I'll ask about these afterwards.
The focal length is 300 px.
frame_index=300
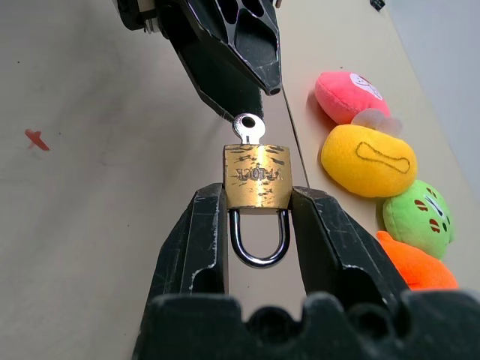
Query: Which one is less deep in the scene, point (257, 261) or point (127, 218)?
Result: Point (257, 261) is nearer the lens.
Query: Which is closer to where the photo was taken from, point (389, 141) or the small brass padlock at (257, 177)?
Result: the small brass padlock at (257, 177)
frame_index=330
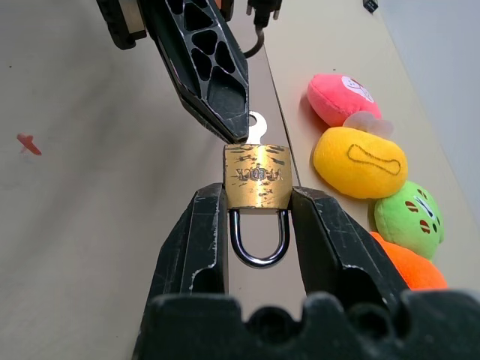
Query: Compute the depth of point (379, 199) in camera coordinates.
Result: Around 319 millimeters.
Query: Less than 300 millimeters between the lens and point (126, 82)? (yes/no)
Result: yes
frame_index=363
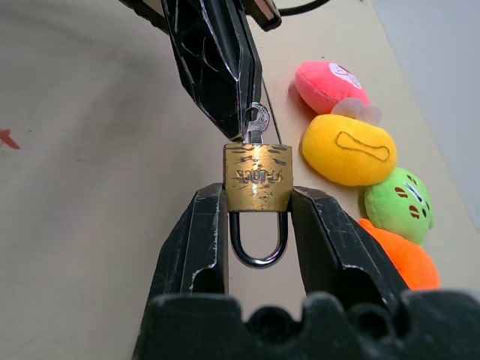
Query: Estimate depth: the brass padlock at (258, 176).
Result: 112 millimeters from the camera.
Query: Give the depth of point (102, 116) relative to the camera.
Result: Its depth is about 206 millimeters.
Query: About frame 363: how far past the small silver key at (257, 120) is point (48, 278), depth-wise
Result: Point (48, 278) is 34 millimeters farther back.
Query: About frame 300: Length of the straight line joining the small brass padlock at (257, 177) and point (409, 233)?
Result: Best guess: 255 millimeters.
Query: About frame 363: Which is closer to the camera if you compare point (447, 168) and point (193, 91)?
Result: Point (193, 91), by the look of it.
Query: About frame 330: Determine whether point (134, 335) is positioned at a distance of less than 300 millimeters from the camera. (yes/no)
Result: yes
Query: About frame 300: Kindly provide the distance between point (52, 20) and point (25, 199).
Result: Approximately 133 millimeters.
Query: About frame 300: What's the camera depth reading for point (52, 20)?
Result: I'd say 206 millimeters.
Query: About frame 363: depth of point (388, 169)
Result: Depth: 308 millimeters.
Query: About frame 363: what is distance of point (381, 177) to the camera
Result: Roughly 308 millimeters from the viewpoint.
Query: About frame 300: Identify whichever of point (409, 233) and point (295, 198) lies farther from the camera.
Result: Point (409, 233) is more distant.
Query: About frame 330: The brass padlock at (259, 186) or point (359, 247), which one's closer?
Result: Looks like point (359, 247).
